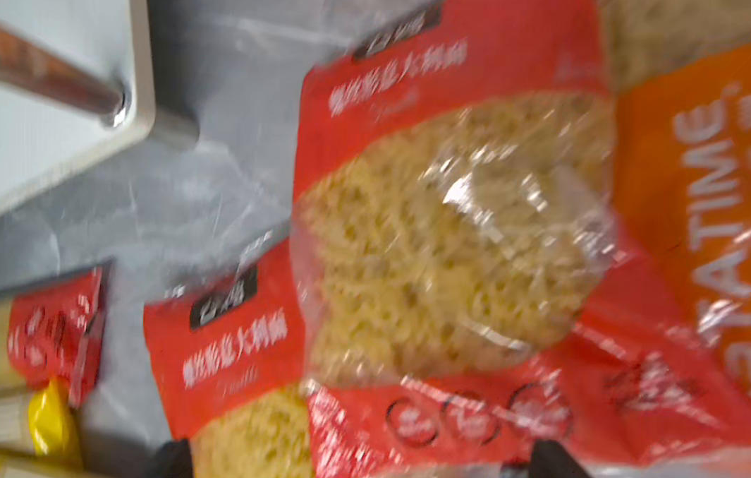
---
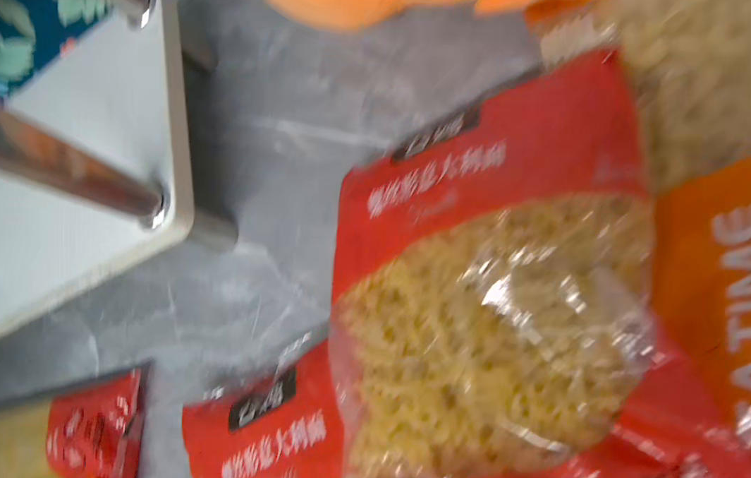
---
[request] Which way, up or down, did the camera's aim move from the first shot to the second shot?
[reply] Up.
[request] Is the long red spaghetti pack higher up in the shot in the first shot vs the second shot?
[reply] Yes.
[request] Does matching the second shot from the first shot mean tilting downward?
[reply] No.
